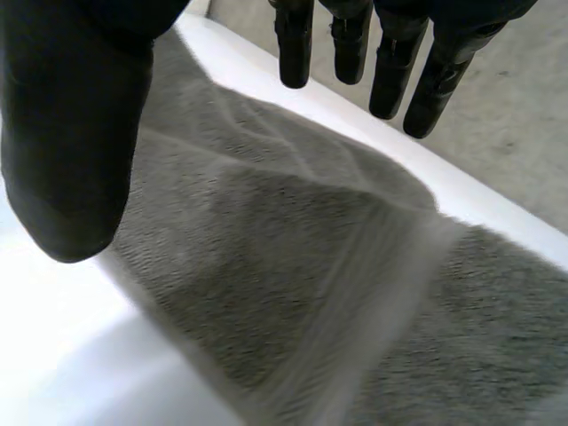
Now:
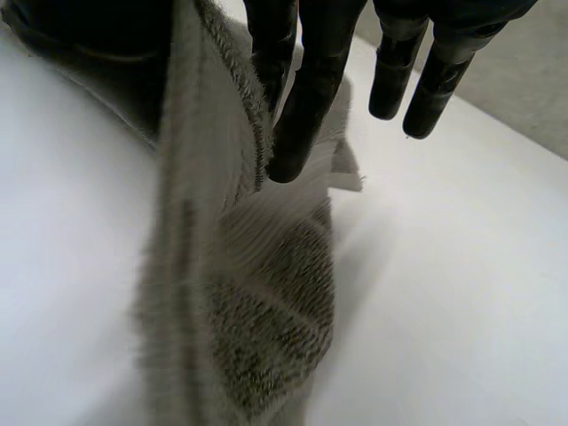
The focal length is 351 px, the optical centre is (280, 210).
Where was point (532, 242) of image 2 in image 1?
out of view
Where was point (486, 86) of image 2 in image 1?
[540, 192]
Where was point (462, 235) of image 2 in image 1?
out of view
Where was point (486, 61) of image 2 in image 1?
[540, 169]
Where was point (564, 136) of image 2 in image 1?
out of view
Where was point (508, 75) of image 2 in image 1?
[563, 184]
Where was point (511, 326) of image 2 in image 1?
out of view
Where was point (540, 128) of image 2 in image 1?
out of view
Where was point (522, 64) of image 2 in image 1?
out of view
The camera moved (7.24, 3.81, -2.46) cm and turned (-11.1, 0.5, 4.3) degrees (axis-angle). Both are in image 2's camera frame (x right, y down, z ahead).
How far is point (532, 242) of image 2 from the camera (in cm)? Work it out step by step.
Match in image 1: out of view, so can't triangulate
Estimated depth ≈ 33.2 cm
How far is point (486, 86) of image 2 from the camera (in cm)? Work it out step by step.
Match in image 1: (540, 192)
Lens distortion: small
With the camera's turn undone = (540, 192) rotated by (11.1, -0.5, -4.3) degrees = (540, 102)
Parallax in x = 540 - 486 = 54 px
Pixels from centre = 540 - 280 = 260 px
Depth = (focal length · move right - pixels from centre · move ahead) / parallax = (351 · 7.24 - 260 · (-2.46)) / 54 = (2541.24 - (-639.6)) / 54 = 3180.84 / 54 = 58.9 cm
